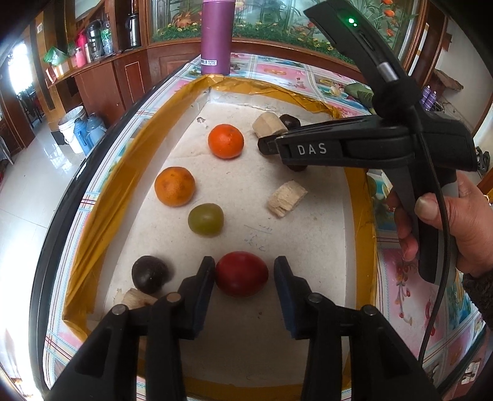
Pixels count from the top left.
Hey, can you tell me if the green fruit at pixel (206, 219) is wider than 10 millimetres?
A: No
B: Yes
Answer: B: Yes
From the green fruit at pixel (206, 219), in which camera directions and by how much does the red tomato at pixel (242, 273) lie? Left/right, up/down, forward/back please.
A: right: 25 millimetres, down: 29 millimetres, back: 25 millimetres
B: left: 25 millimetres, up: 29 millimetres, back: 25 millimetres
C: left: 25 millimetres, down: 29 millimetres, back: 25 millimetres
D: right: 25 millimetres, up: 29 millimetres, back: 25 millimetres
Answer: A: right: 25 millimetres, down: 29 millimetres, back: 25 millimetres
